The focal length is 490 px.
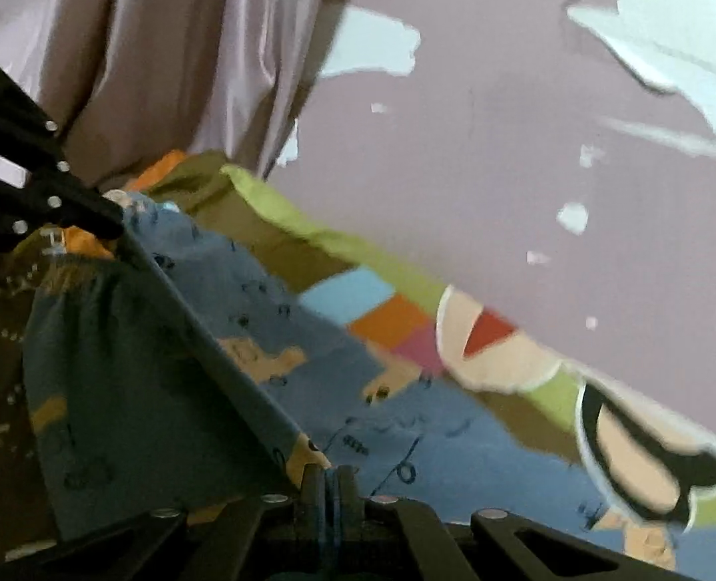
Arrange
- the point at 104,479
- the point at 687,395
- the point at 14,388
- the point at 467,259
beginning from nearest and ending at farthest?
the point at 104,479
the point at 14,388
the point at 687,395
the point at 467,259

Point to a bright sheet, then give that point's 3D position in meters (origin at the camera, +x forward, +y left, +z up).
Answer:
[390,313], at (0.390, -0.025, -0.017)

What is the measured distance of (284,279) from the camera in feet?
1.32

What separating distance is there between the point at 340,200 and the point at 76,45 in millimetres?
344

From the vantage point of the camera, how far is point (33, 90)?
0.40 m

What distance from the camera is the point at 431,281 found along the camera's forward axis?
44.9 cm

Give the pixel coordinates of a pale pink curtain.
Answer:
(164, 33)

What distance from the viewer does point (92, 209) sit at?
9.57 inches

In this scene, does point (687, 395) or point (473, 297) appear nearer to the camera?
point (687, 395)

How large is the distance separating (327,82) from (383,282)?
25.8 cm

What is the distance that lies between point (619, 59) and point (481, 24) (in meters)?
0.13

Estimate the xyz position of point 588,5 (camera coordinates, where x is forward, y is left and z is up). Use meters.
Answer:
(0.364, -0.208, 0.264)

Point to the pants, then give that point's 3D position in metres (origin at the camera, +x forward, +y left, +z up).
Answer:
[164,379], at (0.262, 0.108, -0.048)

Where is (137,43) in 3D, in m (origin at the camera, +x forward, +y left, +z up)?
(0.477, 0.240, 0.288)

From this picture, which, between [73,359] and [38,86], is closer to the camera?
[73,359]

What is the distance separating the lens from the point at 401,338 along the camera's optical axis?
1.203 feet

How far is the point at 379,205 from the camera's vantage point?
1.744 feet

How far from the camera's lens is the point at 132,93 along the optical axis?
529 millimetres

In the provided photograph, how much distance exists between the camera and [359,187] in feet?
1.77

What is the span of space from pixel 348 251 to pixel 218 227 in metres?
0.13
